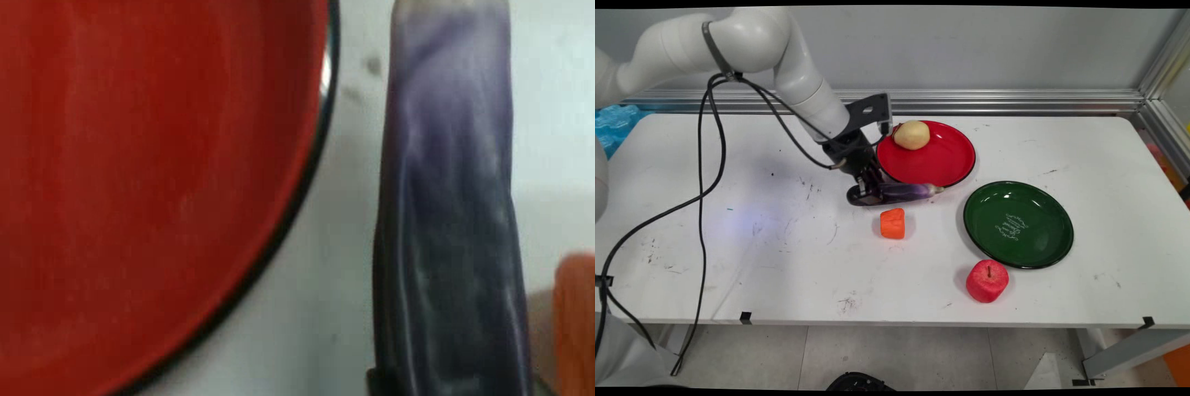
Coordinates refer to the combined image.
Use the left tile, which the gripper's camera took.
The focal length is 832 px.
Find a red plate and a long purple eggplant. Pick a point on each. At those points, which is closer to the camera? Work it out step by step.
Red plate: pixel (70, 185), depth: about 26.4 cm
Long purple eggplant: pixel (449, 240), depth: about 16.5 cm
Compare the depths: 16.5 < 26.4
Closer to the camera: long purple eggplant
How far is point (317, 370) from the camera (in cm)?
25.8
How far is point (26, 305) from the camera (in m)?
0.258
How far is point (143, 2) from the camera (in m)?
0.271
